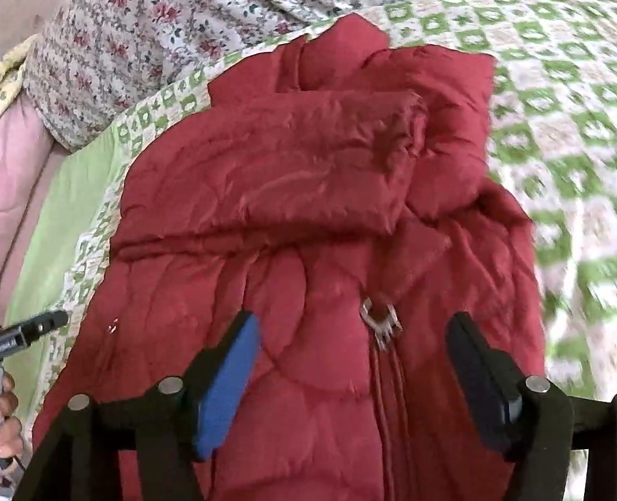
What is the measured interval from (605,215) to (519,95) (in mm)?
152

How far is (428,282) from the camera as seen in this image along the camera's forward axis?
0.19 m

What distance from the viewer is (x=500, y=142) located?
0.791 feet

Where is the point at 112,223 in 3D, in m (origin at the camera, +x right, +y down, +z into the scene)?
(-0.331, -0.040, 0.510)

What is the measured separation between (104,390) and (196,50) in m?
0.54

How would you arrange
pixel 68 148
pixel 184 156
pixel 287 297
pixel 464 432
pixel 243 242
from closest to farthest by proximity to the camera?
pixel 464 432
pixel 287 297
pixel 243 242
pixel 184 156
pixel 68 148

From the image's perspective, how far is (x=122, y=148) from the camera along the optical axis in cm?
63.7

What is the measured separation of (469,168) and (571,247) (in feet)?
0.29

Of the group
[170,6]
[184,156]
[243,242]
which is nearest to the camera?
[243,242]

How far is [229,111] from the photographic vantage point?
0.31 m

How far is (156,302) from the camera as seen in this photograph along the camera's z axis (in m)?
0.31

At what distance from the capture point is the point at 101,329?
1.104 ft

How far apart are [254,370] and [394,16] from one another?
1.513 ft

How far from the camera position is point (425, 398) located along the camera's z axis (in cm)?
15.8

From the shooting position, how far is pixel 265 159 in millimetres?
266

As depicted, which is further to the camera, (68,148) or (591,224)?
(68,148)

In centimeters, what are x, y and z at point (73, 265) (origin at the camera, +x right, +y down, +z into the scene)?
(-41.9, 3.4, 50.7)

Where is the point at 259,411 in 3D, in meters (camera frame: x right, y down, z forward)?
(-0.033, 0.101, 0.197)

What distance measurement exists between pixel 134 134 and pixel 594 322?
0.76 metres

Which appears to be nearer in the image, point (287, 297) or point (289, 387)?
point (289, 387)

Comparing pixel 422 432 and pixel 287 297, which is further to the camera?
pixel 287 297

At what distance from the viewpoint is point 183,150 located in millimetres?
330

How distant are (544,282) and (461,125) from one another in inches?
4.99
